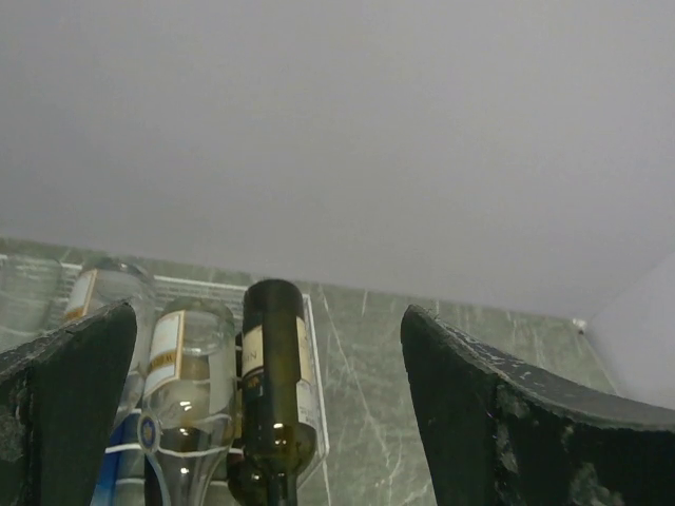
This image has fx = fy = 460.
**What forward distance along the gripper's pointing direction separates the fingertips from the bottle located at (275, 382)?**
10.7 cm.

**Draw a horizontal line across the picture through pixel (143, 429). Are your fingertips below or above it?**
Above.

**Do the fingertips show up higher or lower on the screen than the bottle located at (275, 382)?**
Higher.

